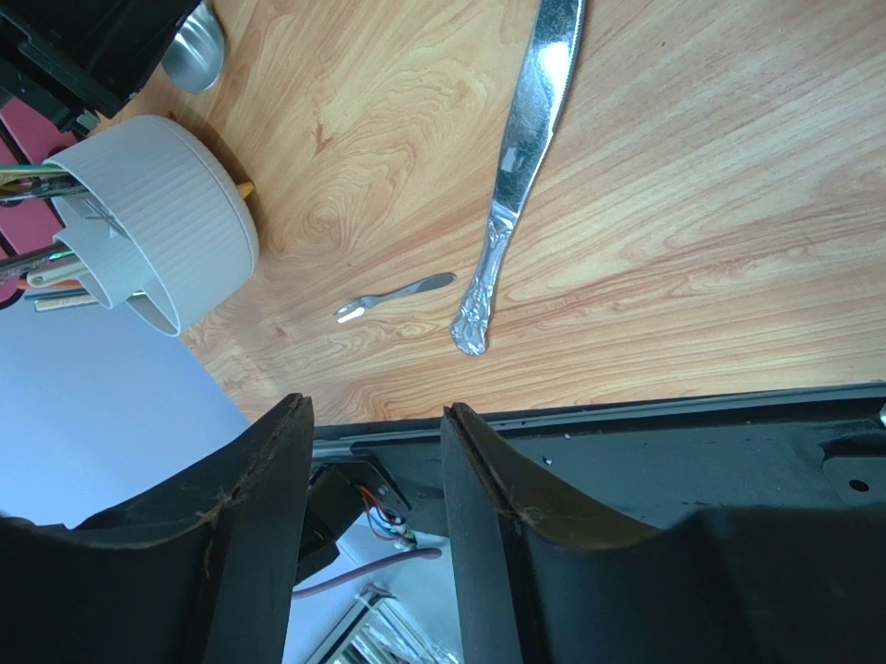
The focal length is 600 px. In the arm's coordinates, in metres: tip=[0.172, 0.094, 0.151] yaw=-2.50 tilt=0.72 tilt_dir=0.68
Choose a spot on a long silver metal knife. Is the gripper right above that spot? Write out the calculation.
Long silver metal knife: pixel (555, 42)
Going straight down, the gripper lands at: (634, 144)
Error right in the picture ≈ -0.037 m
Error up in the picture ≈ 0.028 m
Picture right, in the arm's axes = (cos(yaw), sin(yaw)) = (cos(-2.50), sin(-2.50)) = (-0.801, -0.598)
Picture up, in the arm's axes = (-sin(yaw), cos(yaw)) = (0.598, -0.801)
Move = error right × picture right + error up × picture up = -0.037 × (-0.801, -0.598) + 0.028 × (0.598, -0.801) = (0.046, 0.000) m
Target = tip + move = (0.172, 0.094) + (0.046, 0.000) = (0.218, 0.094) m
Distance to move = √(0.046² + 0.000²) = 0.046 m
Lined up (within 0.02 m)? 0.046 ≥ 0.02, so no
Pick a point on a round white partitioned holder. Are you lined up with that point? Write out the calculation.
Round white partitioned holder: pixel (161, 236)
Going straight down, the gripper lands at: (634, 144)
Error right in the picture ≈ -0.237 m
Error up in the picture ≈ -0.128 m
Picture right, in the arm's axes = (cos(yaw), sin(yaw)) = (cos(-2.50), sin(-2.50)) = (-0.801, -0.598)
Picture up, in the arm's axes = (-sin(yaw), cos(yaw)) = (0.598, -0.801)
Move = error right × picture right + error up × picture up = -0.237 × (-0.801, -0.598) + (-0.128) × (0.598, -0.801) = (0.113, 0.244) m
Target = tip + move = (0.172, 0.094) + (0.113, 0.244) = (0.285, 0.338) m
Distance to move = √(0.113² + 0.244²) = 0.269 m
Lined up (within 0.02 m)? 0.269 ≥ 0.02, so no
